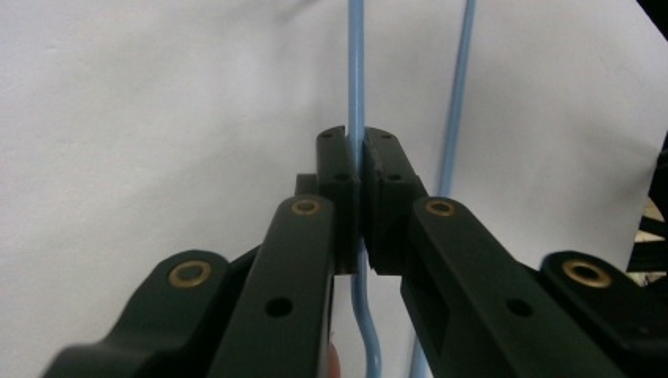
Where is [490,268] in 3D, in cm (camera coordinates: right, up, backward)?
(2.8, -1.4, -6.2)

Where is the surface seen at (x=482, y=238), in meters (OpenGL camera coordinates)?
(0.031, -0.010, -0.070)

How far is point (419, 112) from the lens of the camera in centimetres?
15.8

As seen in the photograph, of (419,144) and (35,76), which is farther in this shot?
(419,144)

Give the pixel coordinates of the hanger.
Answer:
(358,71)

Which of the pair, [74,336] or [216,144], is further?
[216,144]

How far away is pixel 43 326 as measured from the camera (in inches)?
3.29

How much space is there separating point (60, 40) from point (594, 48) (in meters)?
0.314

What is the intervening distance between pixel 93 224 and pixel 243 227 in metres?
0.041

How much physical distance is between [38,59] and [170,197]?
0.053 metres

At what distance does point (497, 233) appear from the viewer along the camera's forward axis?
16.1 centimetres

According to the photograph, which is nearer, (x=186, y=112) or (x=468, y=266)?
(x=468, y=266)

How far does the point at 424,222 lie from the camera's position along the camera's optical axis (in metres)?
0.075

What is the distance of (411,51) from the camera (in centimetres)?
16.6

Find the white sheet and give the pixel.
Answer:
[159,118]

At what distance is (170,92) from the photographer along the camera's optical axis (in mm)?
111

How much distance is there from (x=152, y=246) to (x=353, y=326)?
0.228 ft

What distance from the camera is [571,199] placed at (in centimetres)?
19.4

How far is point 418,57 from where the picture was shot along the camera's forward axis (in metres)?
0.167
